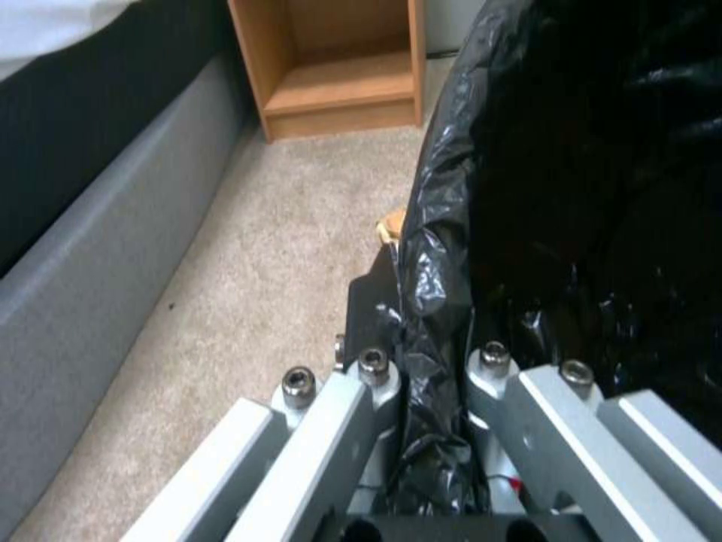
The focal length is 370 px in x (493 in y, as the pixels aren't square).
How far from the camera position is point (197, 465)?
75mm

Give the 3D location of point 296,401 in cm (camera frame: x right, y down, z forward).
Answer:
(-1.6, 2.5, 9.5)

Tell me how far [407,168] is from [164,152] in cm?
46.3

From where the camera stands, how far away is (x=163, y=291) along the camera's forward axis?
667 mm

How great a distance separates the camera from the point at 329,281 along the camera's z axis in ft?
1.99

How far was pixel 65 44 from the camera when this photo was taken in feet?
1.55

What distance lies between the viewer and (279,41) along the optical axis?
0.97 m

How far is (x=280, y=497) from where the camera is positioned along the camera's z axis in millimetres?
67

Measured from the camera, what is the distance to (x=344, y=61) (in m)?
0.99

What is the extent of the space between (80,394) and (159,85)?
1.341ft

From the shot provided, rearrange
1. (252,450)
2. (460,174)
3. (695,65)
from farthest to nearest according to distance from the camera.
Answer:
1. (695,65)
2. (460,174)
3. (252,450)

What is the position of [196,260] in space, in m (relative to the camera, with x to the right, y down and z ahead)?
(-0.317, -0.022, 0.708)

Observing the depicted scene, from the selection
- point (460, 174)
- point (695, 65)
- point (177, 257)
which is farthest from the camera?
point (177, 257)

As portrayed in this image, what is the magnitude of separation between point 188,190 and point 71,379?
333mm

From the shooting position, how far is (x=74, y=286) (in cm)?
49.0

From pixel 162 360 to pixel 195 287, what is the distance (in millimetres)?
122

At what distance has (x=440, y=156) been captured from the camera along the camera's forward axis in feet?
0.42

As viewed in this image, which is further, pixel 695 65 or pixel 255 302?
pixel 255 302

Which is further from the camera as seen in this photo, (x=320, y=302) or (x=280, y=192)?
(x=280, y=192)

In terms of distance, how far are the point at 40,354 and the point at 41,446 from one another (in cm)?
9.3

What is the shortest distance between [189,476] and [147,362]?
1.946 ft

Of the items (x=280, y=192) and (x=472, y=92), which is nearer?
(x=472, y=92)

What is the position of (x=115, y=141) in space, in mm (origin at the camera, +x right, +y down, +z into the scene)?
(-387, -158, 572)
